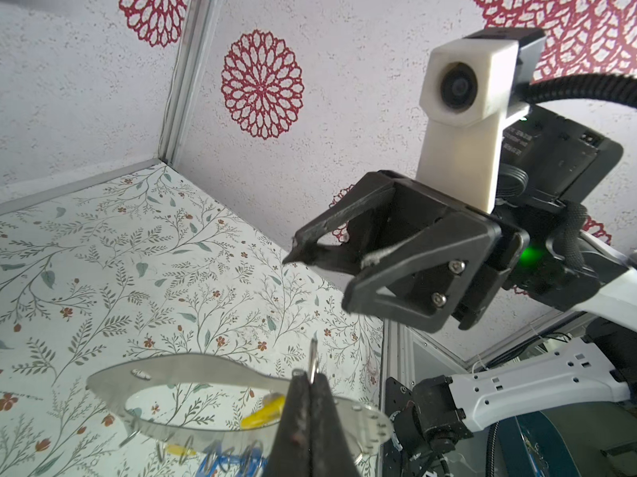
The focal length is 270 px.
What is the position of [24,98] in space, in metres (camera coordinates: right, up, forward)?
(-0.444, 0.198, 0.382)

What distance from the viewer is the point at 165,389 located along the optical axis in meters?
0.36

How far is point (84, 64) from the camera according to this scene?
43.4 centimetres

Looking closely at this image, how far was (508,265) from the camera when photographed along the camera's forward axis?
15.2cm

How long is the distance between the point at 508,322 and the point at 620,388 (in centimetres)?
39.2

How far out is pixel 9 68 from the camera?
34.9 centimetres

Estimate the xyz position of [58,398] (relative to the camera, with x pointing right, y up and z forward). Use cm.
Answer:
(-30.3, -17.5, 30.1)

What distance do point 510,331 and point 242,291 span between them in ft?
2.25

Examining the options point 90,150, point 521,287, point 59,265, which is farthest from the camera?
point 90,150

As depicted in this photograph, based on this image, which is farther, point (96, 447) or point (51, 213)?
point (51, 213)

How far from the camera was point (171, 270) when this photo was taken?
0.49 m

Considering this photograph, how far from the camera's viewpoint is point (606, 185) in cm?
53.7

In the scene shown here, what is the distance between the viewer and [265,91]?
61.6 centimetres

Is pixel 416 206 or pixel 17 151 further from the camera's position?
pixel 17 151

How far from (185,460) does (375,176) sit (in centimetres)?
38.6

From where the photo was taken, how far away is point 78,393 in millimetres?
313

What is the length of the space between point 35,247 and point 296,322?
17.64 inches
